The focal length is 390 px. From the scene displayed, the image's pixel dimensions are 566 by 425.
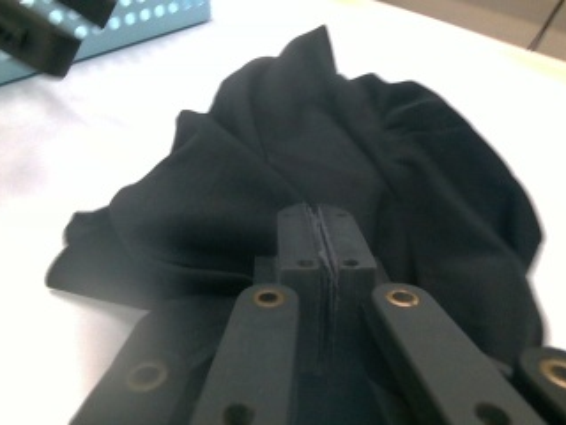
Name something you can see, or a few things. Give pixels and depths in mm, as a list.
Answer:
- cloth [363,133]: 195 mm

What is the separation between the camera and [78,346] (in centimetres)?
15.9

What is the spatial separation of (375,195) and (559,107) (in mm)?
214

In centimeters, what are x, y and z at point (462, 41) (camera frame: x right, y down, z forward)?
(19.2, -18.3, 41.2)

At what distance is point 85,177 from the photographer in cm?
22.9

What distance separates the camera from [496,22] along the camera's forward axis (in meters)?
1.248

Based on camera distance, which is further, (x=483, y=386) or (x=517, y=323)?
(x=517, y=323)

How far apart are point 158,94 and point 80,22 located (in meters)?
0.094

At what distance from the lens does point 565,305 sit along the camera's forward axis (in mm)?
175

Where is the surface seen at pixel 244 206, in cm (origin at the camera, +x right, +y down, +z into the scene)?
(-1.6, -0.3, 16.4)

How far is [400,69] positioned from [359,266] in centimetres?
29.1

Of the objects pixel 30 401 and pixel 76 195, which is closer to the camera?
pixel 30 401

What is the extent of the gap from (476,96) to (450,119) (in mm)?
135

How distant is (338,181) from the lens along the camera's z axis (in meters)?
0.177

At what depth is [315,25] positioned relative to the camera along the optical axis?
38.5cm

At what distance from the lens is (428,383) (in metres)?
0.051

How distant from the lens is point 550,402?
5.1 centimetres

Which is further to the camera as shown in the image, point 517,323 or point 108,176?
point 108,176
